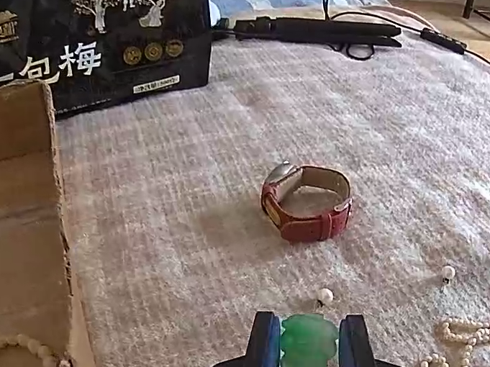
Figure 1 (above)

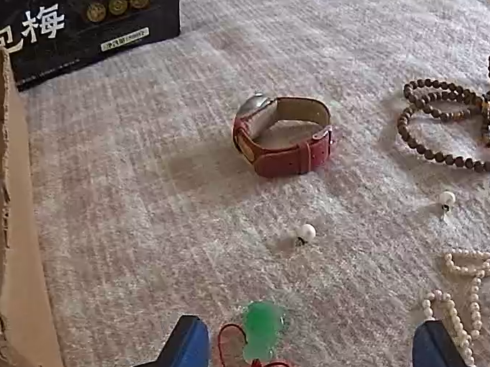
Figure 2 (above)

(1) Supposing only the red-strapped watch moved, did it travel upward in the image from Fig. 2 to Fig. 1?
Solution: no
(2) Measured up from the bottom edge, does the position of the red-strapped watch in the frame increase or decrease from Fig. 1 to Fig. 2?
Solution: increase
